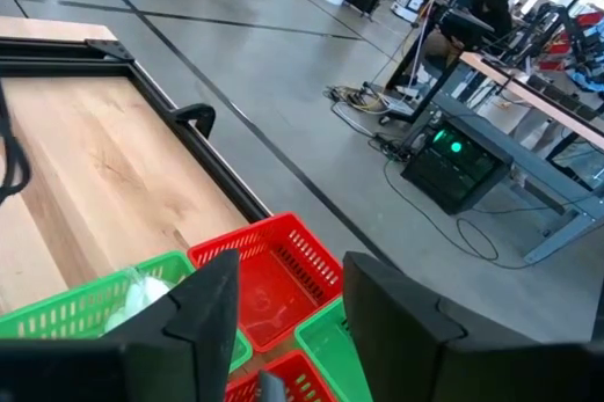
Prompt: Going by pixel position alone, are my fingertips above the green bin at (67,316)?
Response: yes

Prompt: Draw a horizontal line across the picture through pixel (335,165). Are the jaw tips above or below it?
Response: below

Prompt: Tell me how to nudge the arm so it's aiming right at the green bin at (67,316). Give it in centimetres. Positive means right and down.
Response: (-15.5, +12.9)

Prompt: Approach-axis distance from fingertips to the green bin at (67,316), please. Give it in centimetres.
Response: 14.0

